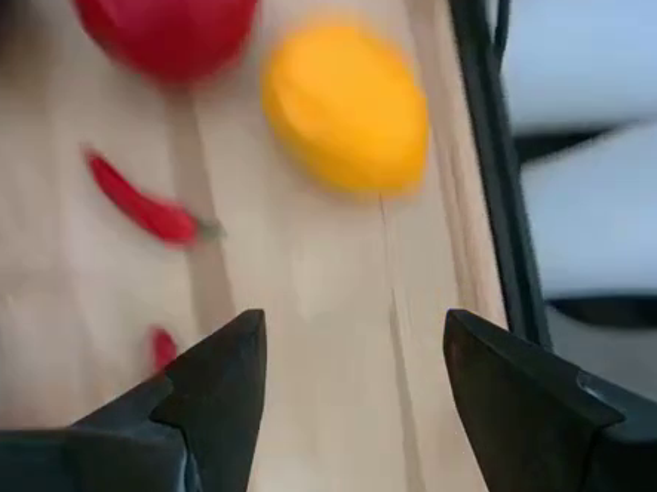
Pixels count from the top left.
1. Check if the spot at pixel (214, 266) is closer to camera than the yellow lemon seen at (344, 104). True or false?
false
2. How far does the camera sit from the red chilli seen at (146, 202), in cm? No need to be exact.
The camera is 19 centimetres from the red chilli seen at (146, 202).
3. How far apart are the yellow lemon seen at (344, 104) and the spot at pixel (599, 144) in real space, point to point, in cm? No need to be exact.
Just about 41 centimetres.
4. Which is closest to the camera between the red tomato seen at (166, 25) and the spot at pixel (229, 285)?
The red tomato seen at (166, 25), it seems.
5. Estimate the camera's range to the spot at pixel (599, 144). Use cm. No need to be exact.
The depth is 48 centimetres.
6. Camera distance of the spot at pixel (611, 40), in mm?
The camera is 460 millimetres from the spot at pixel (611, 40).
